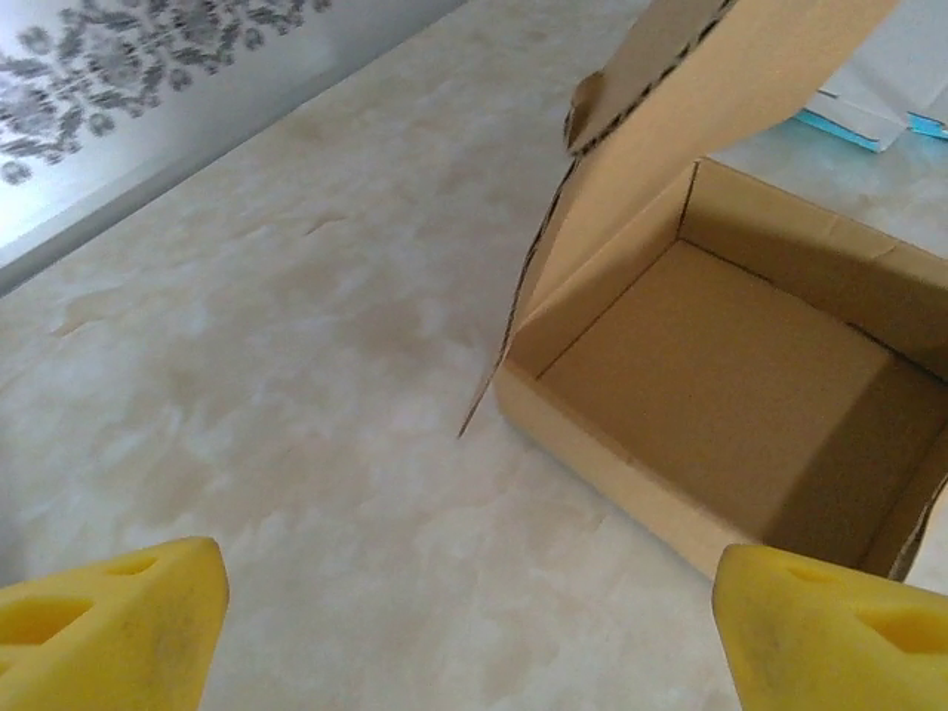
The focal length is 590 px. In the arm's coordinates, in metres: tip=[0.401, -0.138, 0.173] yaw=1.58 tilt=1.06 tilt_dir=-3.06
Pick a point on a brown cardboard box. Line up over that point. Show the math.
Brown cardboard box: pixel (726, 348)
Going straight down, the gripper lands at: (516, 678)
Gap right in the picture ≈ 0.105 m
Gap up in the picture ≈ 0.136 m
Picture right, in the arm's axes = (cos(yaw), sin(yaw)) = (cos(1.58), sin(1.58)) = (-0.009, 1.000)
Picture up, in the arm's axes = (-sin(yaw), cos(yaw)) = (-1.000, -0.009)
Move = gap right × picture right + gap up × picture up = 0.105 × (-0.009, 1.000) + 0.136 × (-1.000, -0.009) = (-0.137, 0.104) m
Goal = tip + move = (0.401, -0.138) + (-0.137, 0.104) = (0.264, -0.034) m
Distance to move = √((-0.137)² + 0.104²) = 0.172 m
Already lined up (within 0.02 m)? 0.172 ≥ 0.02, so no
